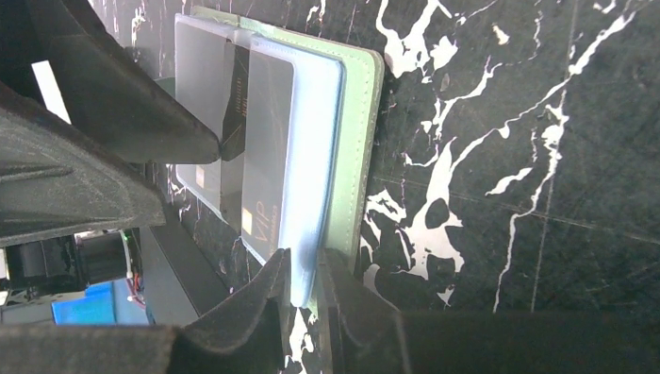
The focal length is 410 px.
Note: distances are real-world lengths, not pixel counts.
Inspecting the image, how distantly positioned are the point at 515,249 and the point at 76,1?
19.2 cm

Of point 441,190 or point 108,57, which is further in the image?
point 108,57

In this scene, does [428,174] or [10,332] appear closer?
[10,332]

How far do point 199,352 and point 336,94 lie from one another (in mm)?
101

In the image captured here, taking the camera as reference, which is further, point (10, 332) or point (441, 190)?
point (441, 190)

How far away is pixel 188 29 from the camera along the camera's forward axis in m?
0.202

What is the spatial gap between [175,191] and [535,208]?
292 millimetres

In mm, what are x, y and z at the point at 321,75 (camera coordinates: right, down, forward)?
(-3, -35, 131)

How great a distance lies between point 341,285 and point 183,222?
0.799 ft

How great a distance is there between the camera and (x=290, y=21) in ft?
0.517

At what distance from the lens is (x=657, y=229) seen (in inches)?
2.89

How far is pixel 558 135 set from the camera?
8.5 centimetres

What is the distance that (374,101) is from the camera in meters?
0.123

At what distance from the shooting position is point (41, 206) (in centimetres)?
14.0

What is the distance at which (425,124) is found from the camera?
11.2cm

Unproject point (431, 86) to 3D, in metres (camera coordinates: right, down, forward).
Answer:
(0.026, -0.026, 0.109)

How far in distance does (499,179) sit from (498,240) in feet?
0.047

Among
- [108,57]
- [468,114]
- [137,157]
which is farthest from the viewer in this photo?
[137,157]

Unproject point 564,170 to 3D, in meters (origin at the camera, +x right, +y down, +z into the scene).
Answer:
(0.047, -0.003, 0.085)

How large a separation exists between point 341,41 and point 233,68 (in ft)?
0.200

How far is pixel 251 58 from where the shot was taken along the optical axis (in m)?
0.163

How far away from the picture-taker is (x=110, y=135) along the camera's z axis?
18.5 cm

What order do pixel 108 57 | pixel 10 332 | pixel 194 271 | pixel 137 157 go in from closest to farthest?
pixel 10 332, pixel 108 57, pixel 137 157, pixel 194 271
